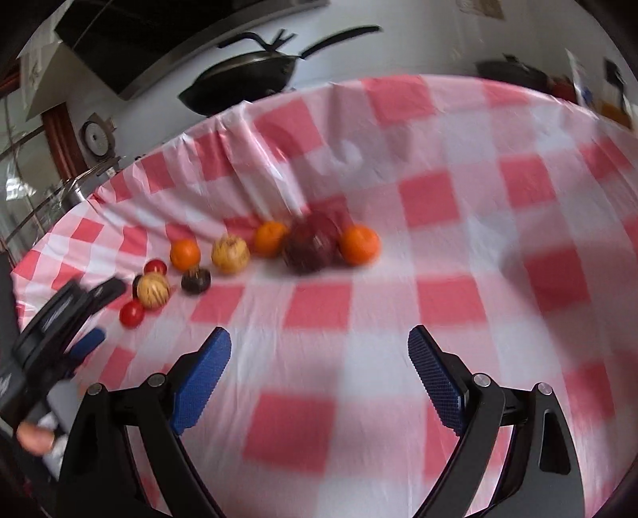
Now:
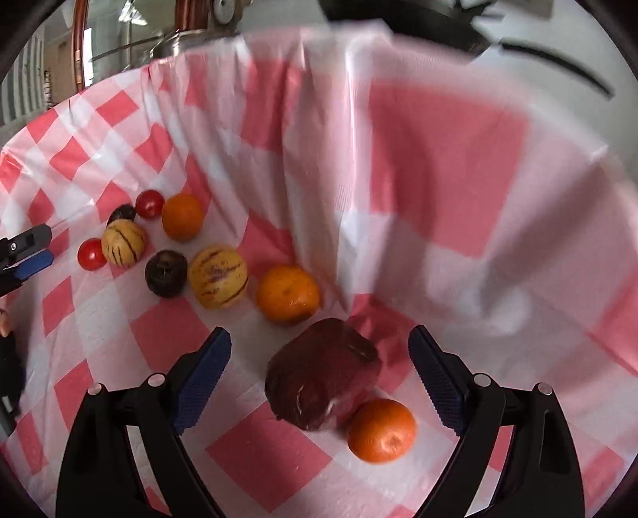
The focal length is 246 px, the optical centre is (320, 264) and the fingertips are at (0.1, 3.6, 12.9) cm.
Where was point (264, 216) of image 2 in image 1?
[236, 215]
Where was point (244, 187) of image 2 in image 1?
[218, 206]
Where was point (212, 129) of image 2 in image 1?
[181, 192]
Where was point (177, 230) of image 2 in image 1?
[188, 261]
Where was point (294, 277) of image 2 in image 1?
[268, 226]
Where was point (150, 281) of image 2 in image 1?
[192, 287]
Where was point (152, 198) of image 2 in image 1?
[156, 262]
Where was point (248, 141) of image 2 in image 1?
[211, 179]
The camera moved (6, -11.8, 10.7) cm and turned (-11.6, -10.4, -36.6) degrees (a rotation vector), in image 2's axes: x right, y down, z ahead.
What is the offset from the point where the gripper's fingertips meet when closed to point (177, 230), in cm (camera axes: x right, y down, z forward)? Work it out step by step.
In image 1: (188, 261)
Lens distortion: significant, but it mostly cancels in the depth
Corrected for the turn = (188, 261) rotated by (11.6, 10.4, 36.6) degrees = (275, 151)
Parallax in x = 275 - 177 = 98 px
Pixels from centre = 275 - 320 = -45 px
Depth = (focal length · move right - pixels from centre · move ahead) / parallax = (246 · 6 - (-45) · 10.7) / 98 = (1476 - (-481.5)) / 98 = 1957.5 / 98 = 20.0 cm
Right of the camera ≈ -13.3 cm
Down from the camera ≈ -3.2 cm
From the fingertips = (right, down, depth) - fingertips = (-13.3, -3.2, 20.0) - (0.1, 3.6, 12.9) = (-13.4, -6.8, 7.1) cm
Between the fingers? no
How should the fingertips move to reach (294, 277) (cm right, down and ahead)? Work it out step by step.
In image 1: (268, 226)
Lens distortion: small
Corrected for the turn = (268, 226) rotated by (11.6, 10.4, 36.6) degrees = (359, 165)
Parallax in y = 165 - 277 = -112 px
Pixels from centre = 165 - 264 = -99 px
Depth = (focal length · move down - pixels from centre · move ahead) / parallax = (246 · (-11.8) - (-99) · 10.7) / (-112) = (-2902.8 - (-1059.3)) / (-112) = -1843.5 / (-112) = 16.5 cm
Right of the camera = (x - centre x) · depth / focal length = (294 - 320) · 16.5 / 246 = -1.7 cm
Down from the camera = (y - centre y) · depth / focal length = (277 - 264) · 16.5 / 246 = 0.9 cm
From the fingertips = (right, down, depth) - fingertips = (-1.7, 0.9, 16.5) - (0.1, 3.6, 12.9) = (-1.8, -2.7, 3.6) cm
Between the fingers? no
